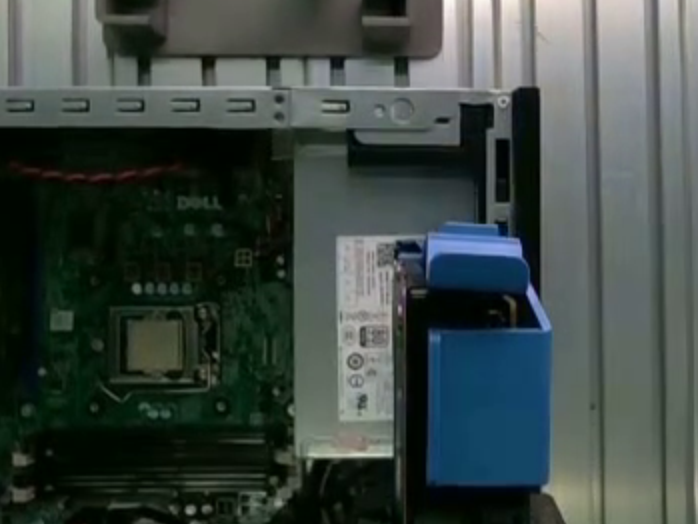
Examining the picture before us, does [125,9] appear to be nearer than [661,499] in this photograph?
Yes

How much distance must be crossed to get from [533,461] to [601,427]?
0.394 metres

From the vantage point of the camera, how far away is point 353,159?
0.325 meters

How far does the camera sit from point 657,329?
1.603ft

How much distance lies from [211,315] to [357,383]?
0.537ft

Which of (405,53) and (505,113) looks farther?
(405,53)

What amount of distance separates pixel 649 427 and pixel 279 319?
241 millimetres

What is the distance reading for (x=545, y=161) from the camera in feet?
1.586

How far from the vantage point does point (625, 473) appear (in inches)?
19.51

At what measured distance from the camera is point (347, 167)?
0.331 meters

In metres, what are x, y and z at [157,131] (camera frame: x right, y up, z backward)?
(-0.078, 0.054, -0.327)

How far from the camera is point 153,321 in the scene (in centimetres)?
47.6

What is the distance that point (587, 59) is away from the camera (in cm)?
47.8

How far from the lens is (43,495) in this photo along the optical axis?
0.484 metres

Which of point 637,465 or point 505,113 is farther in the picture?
point 637,465

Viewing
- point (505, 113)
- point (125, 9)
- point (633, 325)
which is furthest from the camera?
point (633, 325)

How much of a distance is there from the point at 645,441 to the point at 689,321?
8.1cm

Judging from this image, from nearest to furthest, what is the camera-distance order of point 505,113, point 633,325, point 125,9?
point 505,113 → point 125,9 → point 633,325

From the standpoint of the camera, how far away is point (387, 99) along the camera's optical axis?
0.315 metres

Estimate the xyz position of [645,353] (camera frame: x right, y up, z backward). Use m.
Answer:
(0.186, -0.057, -0.490)

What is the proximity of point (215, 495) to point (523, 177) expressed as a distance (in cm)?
27.9

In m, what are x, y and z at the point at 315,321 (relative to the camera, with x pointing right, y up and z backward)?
(-0.014, -0.024, -0.336)

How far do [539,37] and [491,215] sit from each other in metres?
0.209
